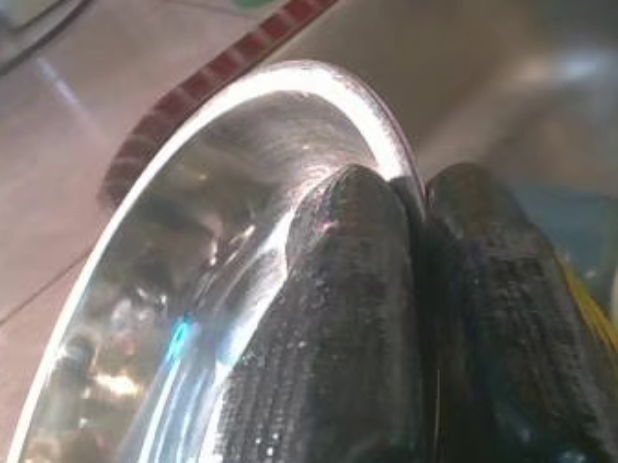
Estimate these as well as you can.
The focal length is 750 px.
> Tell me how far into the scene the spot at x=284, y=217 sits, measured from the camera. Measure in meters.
Depth: 0.188 m.
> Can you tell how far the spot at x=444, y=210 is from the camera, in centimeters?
Looks like 8.9 cm.
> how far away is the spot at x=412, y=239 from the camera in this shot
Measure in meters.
Estimated at 0.093 m.
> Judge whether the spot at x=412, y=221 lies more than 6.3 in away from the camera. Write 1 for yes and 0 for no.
0
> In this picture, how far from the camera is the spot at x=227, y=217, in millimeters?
197 mm or so.
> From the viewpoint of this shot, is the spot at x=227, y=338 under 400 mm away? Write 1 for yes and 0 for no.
1
